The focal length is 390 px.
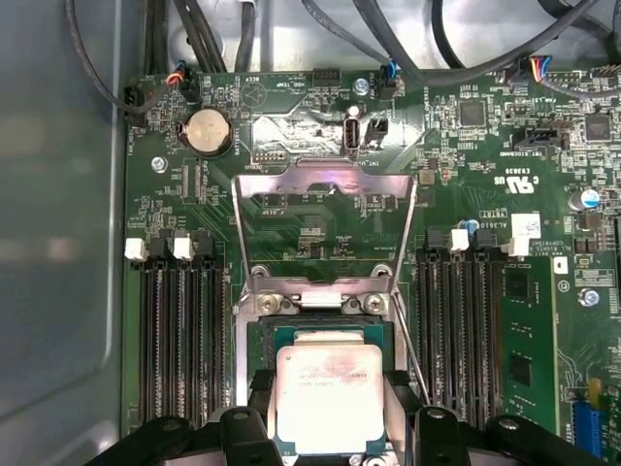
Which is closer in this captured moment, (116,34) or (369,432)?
(369,432)

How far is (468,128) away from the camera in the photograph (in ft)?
0.58

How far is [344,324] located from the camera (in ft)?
0.53

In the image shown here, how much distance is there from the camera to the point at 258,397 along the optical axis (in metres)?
0.13

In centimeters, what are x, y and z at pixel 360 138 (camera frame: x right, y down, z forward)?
(2.4, -4.6, 17.9)

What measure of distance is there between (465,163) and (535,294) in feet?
0.21

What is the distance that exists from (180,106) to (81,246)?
0.08 metres

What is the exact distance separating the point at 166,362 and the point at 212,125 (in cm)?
10.8

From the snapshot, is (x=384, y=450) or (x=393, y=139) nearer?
(x=384, y=450)

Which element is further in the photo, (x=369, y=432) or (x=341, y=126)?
(x=341, y=126)

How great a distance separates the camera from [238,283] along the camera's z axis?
174 millimetres

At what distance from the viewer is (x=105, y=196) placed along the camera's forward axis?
16.7 cm

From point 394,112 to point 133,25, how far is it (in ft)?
0.44

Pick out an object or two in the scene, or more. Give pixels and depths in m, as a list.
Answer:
- cpu cover [326, 184]: 0.177 m
- motherboard [543, 146]: 0.176 m

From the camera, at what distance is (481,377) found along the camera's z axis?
167 millimetres

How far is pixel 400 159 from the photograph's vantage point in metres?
0.18

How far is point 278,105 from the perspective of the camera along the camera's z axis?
0.591 feet

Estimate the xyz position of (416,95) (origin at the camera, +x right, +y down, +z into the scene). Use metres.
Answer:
(0.051, -0.066, 0.180)
